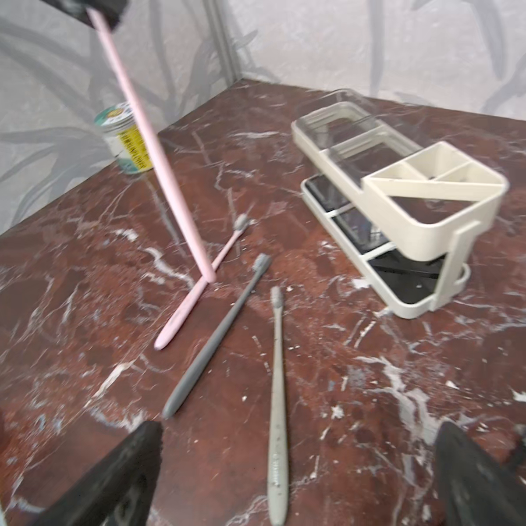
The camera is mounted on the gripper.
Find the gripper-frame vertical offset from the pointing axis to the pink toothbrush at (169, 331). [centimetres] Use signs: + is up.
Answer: -10.9
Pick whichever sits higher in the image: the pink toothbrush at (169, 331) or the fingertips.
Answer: the pink toothbrush at (169, 331)
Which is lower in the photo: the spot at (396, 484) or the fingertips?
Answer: the spot at (396, 484)
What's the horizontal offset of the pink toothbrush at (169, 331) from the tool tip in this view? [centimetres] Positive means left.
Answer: 13.3
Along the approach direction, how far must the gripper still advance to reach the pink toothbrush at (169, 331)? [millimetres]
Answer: 185
